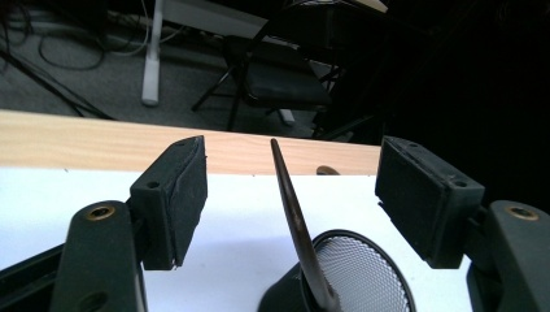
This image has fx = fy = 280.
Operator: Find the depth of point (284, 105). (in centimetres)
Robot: 104.3 cm, roughly.
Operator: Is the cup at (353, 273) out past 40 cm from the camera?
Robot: No
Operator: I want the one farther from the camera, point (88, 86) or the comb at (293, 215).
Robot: Point (88, 86).
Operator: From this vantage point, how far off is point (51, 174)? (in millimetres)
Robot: Approximately 263 mm.
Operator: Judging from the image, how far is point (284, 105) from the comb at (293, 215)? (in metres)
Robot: Around 0.962 m, point to point.
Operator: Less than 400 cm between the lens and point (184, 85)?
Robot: Yes
